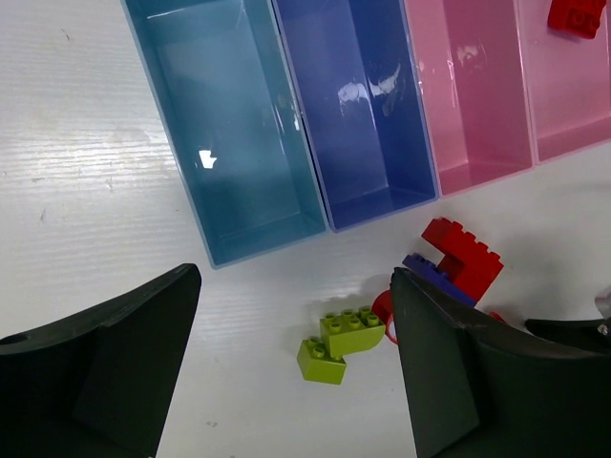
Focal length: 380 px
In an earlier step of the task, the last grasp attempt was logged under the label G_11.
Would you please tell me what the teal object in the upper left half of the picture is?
It is an empty plastic bin.
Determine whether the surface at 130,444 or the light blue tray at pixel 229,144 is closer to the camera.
surface at 130,444
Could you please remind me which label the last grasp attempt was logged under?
The last grasp attempt was logged under the label G_11.
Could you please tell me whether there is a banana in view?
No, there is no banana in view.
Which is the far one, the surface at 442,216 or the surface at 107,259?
surface at 442,216
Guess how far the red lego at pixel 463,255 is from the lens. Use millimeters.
302
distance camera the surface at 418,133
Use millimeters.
236
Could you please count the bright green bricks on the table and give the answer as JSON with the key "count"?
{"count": 2}
